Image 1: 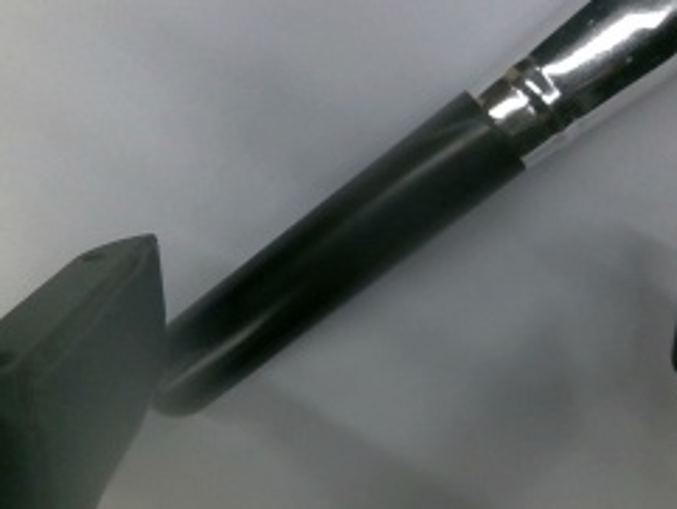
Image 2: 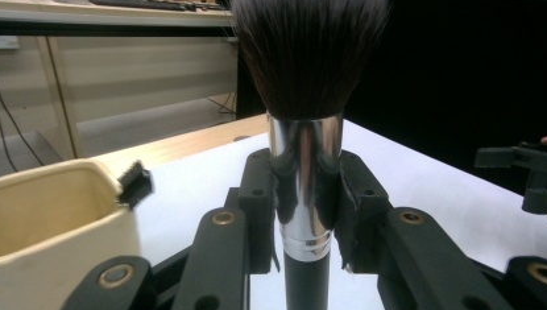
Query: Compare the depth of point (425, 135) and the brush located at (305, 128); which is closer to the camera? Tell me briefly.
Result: The brush located at (305, 128) is closer to the camera.
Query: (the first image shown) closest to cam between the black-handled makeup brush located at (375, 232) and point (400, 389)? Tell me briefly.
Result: Pretty sure it's the black-handled makeup brush located at (375, 232).
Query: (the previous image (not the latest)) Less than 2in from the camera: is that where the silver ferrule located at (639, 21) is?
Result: Nope.
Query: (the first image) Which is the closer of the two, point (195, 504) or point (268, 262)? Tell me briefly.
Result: Point (268, 262) is closer to the camera.
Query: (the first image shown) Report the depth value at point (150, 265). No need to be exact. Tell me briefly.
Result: I'd estimate 4in.
